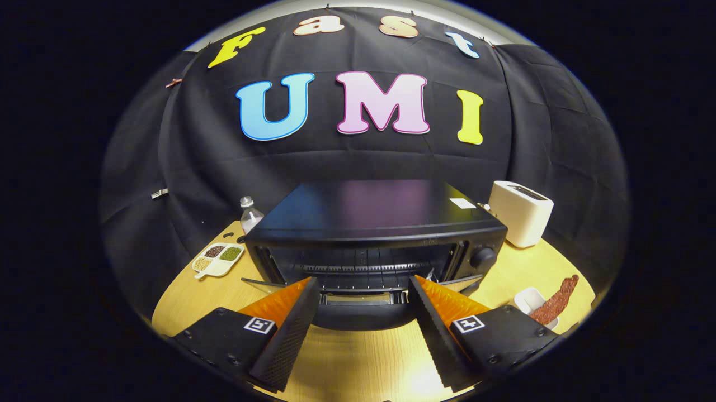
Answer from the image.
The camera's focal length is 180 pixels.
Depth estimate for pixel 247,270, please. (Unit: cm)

approximately 33.1 cm

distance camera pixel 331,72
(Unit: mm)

approximately 498 mm

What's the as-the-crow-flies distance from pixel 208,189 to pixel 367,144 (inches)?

approximately 29.8 in

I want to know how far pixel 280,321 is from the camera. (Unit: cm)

approximately 7.4 cm

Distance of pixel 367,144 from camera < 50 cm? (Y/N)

N

